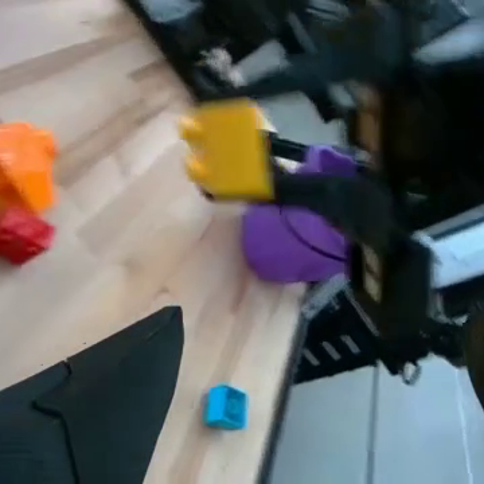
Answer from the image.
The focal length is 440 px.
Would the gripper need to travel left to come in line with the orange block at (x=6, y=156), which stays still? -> yes
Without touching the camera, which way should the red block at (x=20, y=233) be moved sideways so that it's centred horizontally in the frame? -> right
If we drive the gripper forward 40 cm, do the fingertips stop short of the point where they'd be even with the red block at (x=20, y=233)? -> no
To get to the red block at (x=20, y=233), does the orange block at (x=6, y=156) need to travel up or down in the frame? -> down
